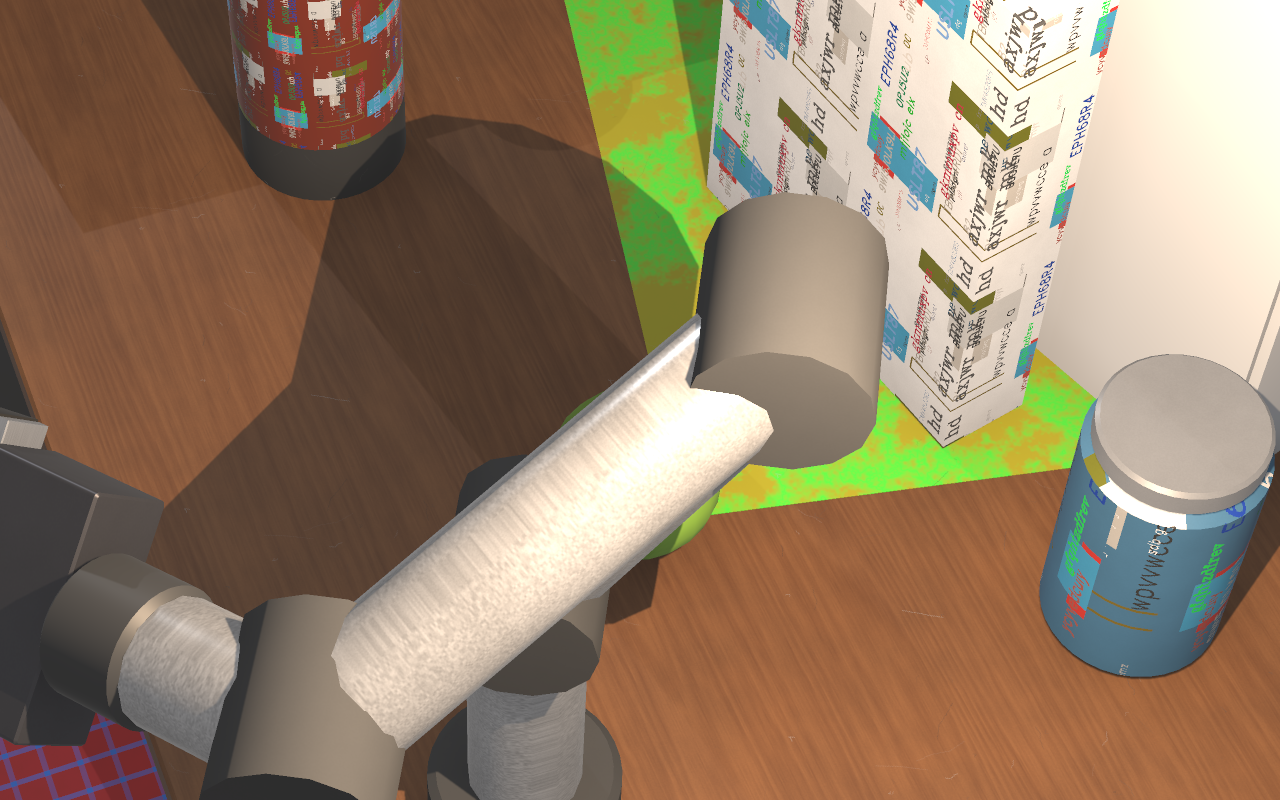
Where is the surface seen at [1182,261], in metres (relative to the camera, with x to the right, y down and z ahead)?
(0.254, -0.065, 1.362)

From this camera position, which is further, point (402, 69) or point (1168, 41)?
point (402, 69)

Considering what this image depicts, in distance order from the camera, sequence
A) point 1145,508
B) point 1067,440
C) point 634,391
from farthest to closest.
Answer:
point 1067,440 > point 1145,508 > point 634,391

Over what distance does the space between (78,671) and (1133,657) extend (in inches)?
21.16

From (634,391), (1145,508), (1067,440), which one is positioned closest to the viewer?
(634,391)

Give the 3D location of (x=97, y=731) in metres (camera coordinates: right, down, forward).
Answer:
(-0.446, 0.272, 2.385)

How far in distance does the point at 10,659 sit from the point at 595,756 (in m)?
0.322

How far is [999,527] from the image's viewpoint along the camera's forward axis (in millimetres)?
1429

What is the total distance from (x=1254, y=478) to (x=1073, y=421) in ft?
0.680

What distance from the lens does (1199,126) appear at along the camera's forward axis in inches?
51.15

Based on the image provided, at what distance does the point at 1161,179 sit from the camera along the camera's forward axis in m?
1.341

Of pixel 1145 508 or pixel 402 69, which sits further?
pixel 402 69

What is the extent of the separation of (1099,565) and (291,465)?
1.313 ft

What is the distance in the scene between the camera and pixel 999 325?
139.5 centimetres

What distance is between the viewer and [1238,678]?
138.2cm

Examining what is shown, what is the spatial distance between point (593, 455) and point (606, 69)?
63.5 centimetres

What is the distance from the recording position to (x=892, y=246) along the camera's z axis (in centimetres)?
140.5

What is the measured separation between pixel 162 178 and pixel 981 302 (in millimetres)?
456

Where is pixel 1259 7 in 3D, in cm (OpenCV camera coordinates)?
(26.2, -16.6, 122.6)

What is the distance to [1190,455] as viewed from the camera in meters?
1.274

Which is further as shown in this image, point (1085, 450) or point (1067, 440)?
point (1067, 440)

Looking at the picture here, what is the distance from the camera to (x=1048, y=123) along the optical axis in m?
1.283

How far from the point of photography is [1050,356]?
1.491 m
